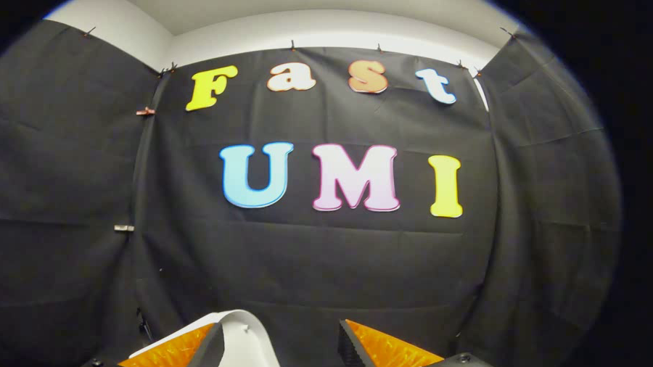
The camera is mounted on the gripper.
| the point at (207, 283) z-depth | 86 cm |
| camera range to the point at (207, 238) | 90 cm |
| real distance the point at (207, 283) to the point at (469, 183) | 133 cm |
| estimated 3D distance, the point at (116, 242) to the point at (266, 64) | 143 cm |
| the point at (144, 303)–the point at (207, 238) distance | 59 cm |
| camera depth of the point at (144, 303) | 79 cm |
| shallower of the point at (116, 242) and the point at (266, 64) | The point at (116, 242) |
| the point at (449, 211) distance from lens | 96 cm |
